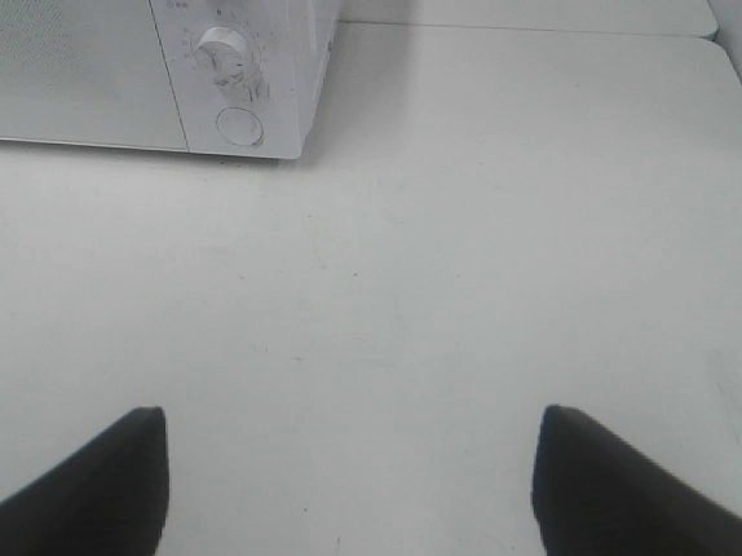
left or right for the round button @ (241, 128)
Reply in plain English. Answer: Relative to my fingers, the round button @ (241, 128) is on my left.
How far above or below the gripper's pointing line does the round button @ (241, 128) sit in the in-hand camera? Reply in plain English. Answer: To bring the jaws onto the round button @ (241, 128) vertically in the wrist view, the gripper should travel 0.7 cm up.
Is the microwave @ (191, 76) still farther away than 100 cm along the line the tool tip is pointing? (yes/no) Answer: no
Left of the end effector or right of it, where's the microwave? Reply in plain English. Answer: Relative to the end effector, the microwave falls on the left.
